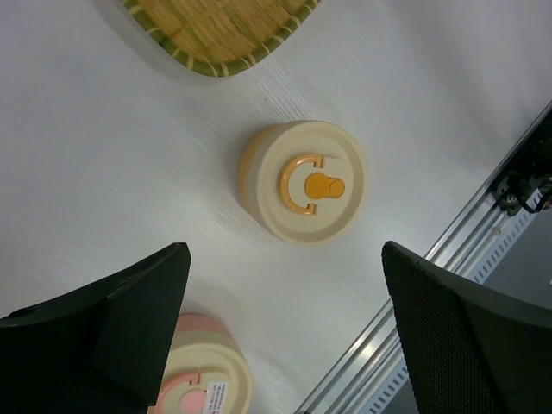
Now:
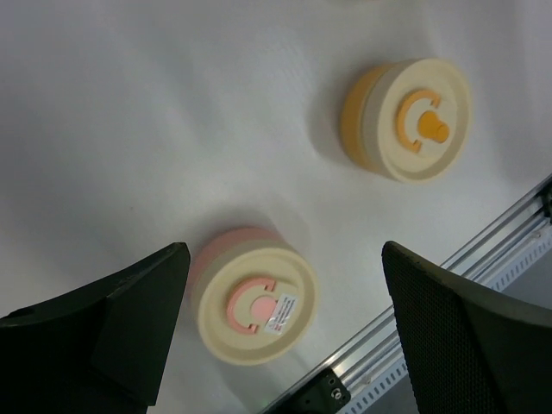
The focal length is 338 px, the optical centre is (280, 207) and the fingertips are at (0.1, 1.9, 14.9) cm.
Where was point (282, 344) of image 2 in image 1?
out of view
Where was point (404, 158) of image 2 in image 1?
[302, 222]
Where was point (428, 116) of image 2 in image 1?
[314, 178]
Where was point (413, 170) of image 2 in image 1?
[313, 230]
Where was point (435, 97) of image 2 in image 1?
[316, 159]
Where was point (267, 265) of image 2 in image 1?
[193, 359]
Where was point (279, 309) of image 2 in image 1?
[211, 397]
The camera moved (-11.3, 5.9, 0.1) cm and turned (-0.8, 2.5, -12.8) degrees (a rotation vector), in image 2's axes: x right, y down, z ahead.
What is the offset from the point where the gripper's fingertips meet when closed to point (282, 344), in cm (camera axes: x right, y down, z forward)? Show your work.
Same point in image 1: out of view, so can't triangulate
Depth ~ 31.8 cm
Right of the camera = (x - centre x) * depth / focal length = (282 - 280) * 31.8 / 338 = 0.2 cm
Down from the camera = (y - centre y) * depth / focal length = (344 - 207) * 31.8 / 338 = 12.9 cm
From the fingertips = (right, down, depth) - fingertips = (0.2, 12.9, 31.8) - (0.1, 1.9, 14.9) = (0.1, 11.0, 16.9) cm
Between the fingers? no
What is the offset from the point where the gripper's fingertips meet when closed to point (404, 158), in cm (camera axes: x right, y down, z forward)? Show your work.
Same point in image 1: (302, 222)
Lens distortion: small
Corrected for the turn = (302, 222) rotated by (0.8, -2.5, 12.8) degrees = (284, 220)
Shift in x = 284 - 404 = -120 px
Pixels from centre = 284 - 280 = 4 px
Depth = (focal length * move right - pixels from centre * move ahead) / shift = (338 * (-11.3) - 4 * 0.1) / (-120) = (-3819.4 - 0.4) / (-120) = -3819.8 / (-120) = 31.8 cm
Right of the camera = (x - centre x) * depth / focal length = (404 - 280) * 31.8 / 338 = 11.7 cm
Down from the camera = (y - centre y) * depth / focal length = (158 - 207) * 31.8 / 338 = -4.6 cm
From the fingertips = (right, down, depth) - fingertips = (11.7, -4.6, 31.8) - (0.1, 1.9, 14.9) = (11.6, -6.5, 16.9) cm
Between the fingers? no
